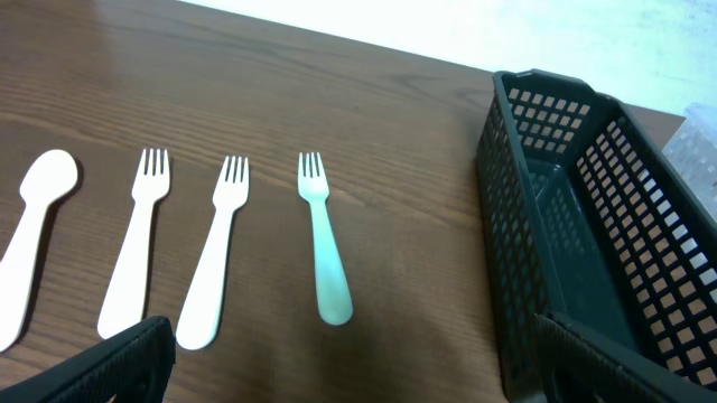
Determine if the end effector, advanced 300 mm along its pointing direction, would still be short of the teal fork.
=> No.
So how far away from us is the black basket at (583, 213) in this picture? Answer in a sentence.
=> I'd estimate 340 mm.
How far should the hand move laterally to line up with the teal fork? Tell me briefly.
=> Something like 30 mm left.
Estimate the left/right move needed to align the gripper with the white spoon. Tell me briefly.
=> Something like 218 mm left.
Approach-axis distance from fingertips to the white spoon, please. Tell me briefly.
=> Approx. 130 mm.
